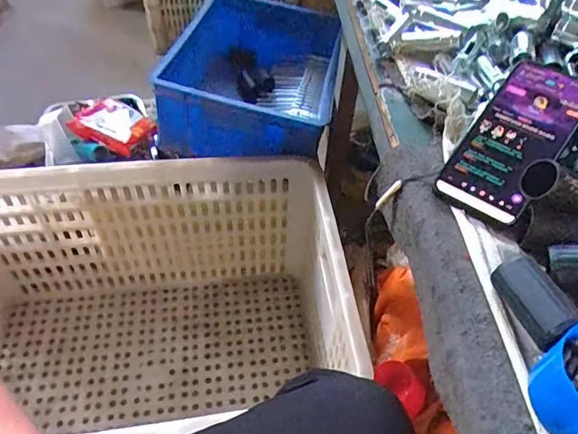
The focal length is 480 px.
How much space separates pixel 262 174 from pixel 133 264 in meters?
0.356

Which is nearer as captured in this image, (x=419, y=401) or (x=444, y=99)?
(x=444, y=99)

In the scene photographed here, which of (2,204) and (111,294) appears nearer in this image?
(2,204)

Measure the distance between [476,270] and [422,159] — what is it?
0.442 feet

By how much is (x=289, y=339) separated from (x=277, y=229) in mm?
231

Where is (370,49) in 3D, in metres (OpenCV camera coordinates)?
(0.102, -0.209, 0.599)

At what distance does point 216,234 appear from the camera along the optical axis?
972 millimetres

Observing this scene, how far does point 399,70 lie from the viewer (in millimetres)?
564

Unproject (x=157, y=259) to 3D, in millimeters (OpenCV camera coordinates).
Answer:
(-273, 88, 998)

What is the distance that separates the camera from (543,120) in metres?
0.424

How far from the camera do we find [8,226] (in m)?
0.883

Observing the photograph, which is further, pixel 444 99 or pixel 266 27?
pixel 266 27

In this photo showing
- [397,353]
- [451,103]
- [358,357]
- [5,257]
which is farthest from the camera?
[5,257]

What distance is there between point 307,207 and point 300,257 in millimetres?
157

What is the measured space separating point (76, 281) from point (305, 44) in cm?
72.1

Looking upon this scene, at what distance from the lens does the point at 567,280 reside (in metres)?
0.343

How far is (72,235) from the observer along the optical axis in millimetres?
917

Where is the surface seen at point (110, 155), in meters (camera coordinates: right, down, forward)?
(-0.327, -0.112, 0.887)

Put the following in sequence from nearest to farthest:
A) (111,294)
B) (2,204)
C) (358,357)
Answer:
(358,357) < (2,204) < (111,294)

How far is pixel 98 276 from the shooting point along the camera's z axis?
3.342 ft

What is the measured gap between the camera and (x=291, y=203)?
908mm

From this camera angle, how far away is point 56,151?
89.5 cm

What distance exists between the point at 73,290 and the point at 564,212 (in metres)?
0.973
